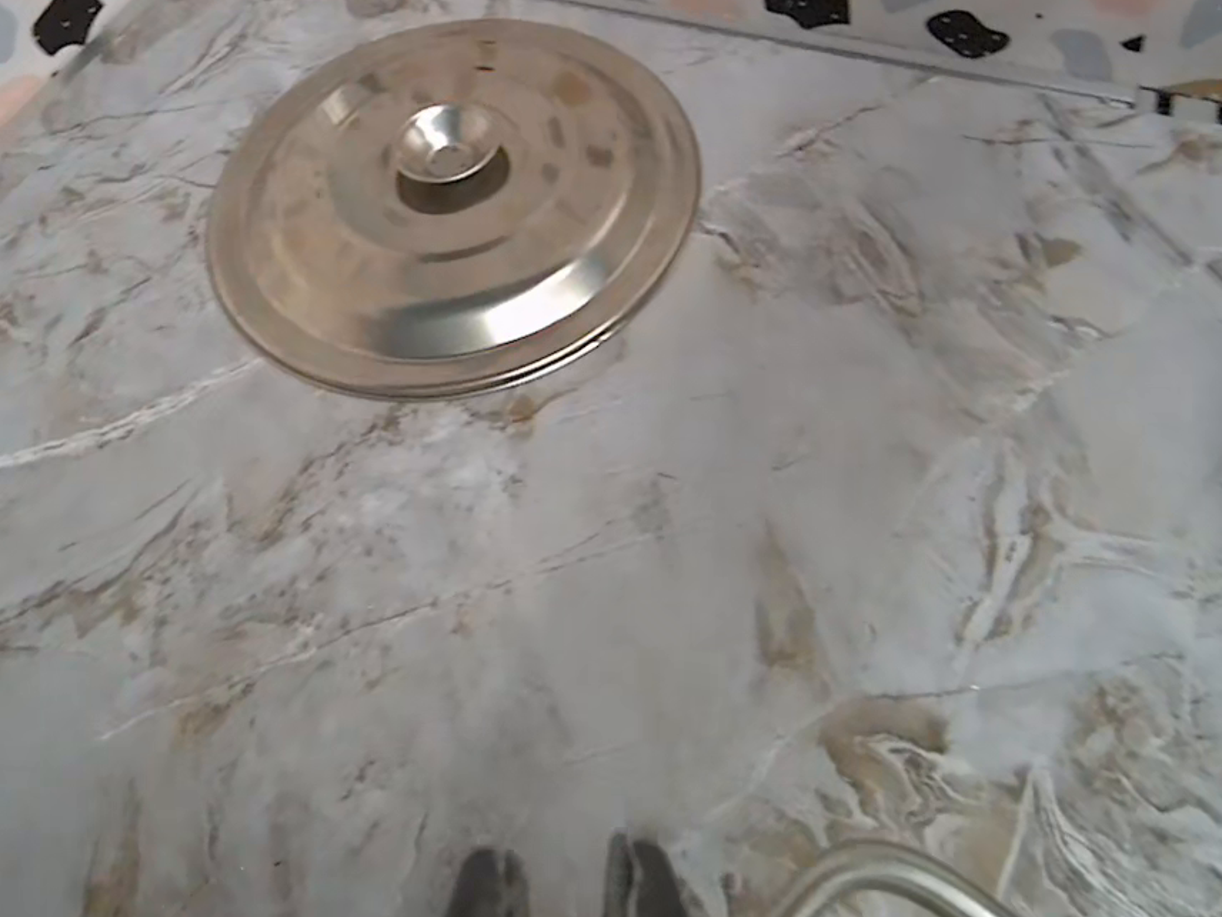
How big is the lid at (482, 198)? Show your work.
Physical size ≈ 25.6 cm
Endpoints: (216, 287), (690, 129)
Size in pixels = √((690 − 216)² + (287 − 129)²) = 500 px
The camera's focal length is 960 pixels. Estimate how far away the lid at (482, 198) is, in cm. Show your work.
Depth = focal length × physical size ÷ size in pixels = 960 × 25.6 ÷ 500 = 49.2 cm
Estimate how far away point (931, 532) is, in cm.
38.1
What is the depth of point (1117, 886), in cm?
30.8
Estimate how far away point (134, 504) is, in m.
0.42
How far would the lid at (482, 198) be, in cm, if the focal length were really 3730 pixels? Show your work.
Depth = focal length × physical size ÷ size in pixels = 3730 × 25.6 ÷ 500 = 191.0 cm
